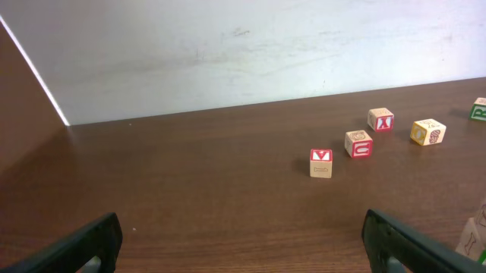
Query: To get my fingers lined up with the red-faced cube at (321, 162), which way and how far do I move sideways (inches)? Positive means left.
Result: -4.4
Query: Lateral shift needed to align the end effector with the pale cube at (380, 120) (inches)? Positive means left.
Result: -9.6
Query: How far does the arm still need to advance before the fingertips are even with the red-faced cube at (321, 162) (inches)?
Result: 8.9
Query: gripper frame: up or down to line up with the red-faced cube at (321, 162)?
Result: down
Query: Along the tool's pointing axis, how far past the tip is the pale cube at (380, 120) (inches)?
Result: 13.0
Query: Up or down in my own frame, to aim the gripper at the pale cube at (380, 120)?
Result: down
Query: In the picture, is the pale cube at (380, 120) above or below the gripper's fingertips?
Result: above
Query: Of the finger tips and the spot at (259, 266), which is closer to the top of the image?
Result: the finger tips
